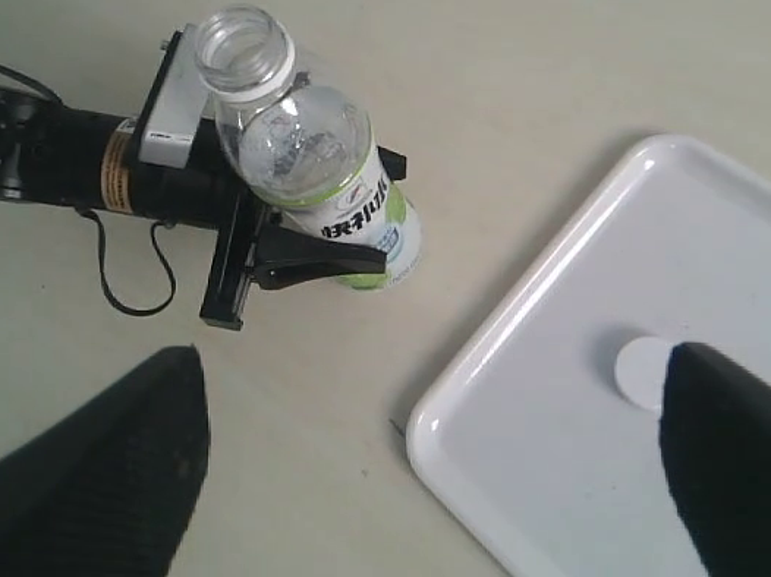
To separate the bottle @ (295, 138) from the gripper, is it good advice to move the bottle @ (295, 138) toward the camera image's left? yes
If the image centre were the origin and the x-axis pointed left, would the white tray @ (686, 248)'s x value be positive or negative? negative
